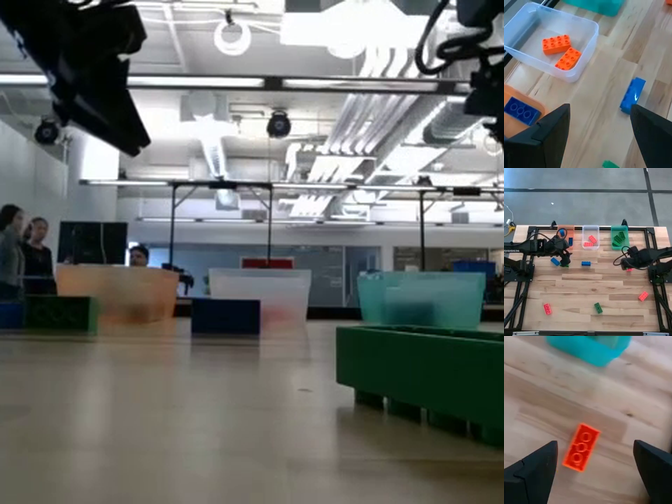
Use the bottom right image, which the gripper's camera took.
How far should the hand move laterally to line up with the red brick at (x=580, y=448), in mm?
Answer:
15 mm to the left
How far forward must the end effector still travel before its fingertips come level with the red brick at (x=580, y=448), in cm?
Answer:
10 cm
